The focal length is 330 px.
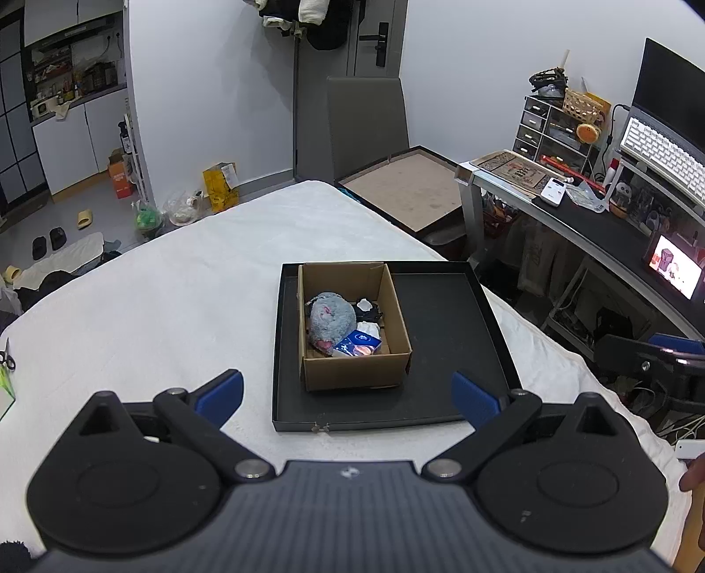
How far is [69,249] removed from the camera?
1370 mm

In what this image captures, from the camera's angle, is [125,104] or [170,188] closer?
[170,188]

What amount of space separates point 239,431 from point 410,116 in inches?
48.61

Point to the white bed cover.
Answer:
[176,308]

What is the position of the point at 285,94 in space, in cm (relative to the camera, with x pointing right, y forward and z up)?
(-36.0, 160.9, 114.1)

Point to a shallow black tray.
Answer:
[440,352]

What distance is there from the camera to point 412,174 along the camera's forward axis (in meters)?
1.039

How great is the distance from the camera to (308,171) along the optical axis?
6.181 feet

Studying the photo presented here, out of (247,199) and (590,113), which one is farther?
(247,199)

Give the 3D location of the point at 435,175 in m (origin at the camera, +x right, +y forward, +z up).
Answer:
(0.299, 1.044, 0.405)

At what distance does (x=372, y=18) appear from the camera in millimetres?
1028

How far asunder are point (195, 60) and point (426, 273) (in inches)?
58.39

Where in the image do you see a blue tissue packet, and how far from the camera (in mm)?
(358, 344), 493 mm

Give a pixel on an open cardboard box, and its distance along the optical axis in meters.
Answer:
(357,375), 0.462 meters

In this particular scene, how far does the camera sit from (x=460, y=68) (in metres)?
0.903

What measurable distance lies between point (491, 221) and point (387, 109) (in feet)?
1.928

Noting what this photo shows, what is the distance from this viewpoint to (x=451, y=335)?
1.944 ft

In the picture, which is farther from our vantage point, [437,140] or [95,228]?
[95,228]

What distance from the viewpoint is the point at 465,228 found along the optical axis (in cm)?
93.2

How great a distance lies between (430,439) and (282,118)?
6.005ft

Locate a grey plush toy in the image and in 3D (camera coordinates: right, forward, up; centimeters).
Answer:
(331, 319), at (-2.7, 51.5, -3.9)

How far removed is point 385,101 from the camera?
1057 millimetres
